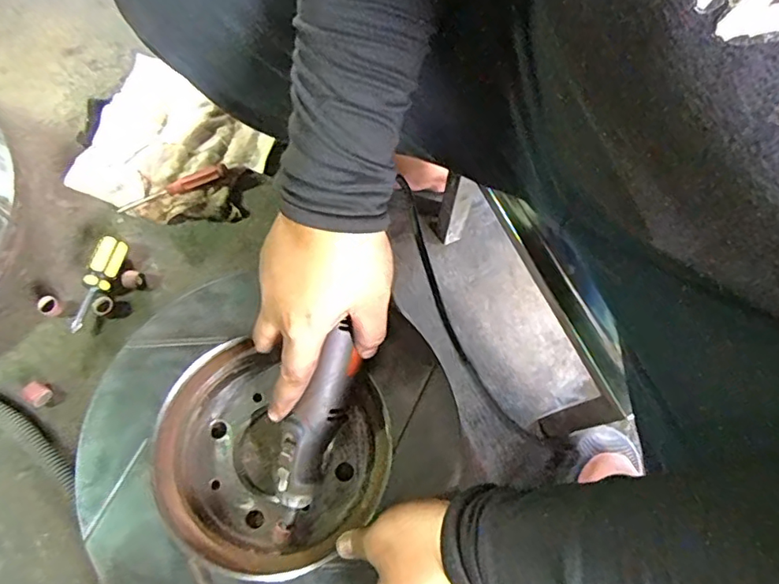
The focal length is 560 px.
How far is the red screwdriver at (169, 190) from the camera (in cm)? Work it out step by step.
Edges: (118, 211), (227, 168)
Real span across the line of sight ≈ 10.0 cm
Span in the image = √((227 − 118)² + (211 − 168)²) = 117 px
Distance = focal length × real span ÷ span in the image = 560 × 10.0 ÷ 117 = 47.9 cm
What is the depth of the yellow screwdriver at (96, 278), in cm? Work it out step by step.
Edges: (104, 235), (76, 332)
Real span across the line of sight ≈ 8.1 cm
Span in the image = √((104 − 76)² + (332 − 235)²) = 101 px
Distance = focal length × real span ÷ span in the image = 560 × 8.1 ÷ 101 = 44.9 cm
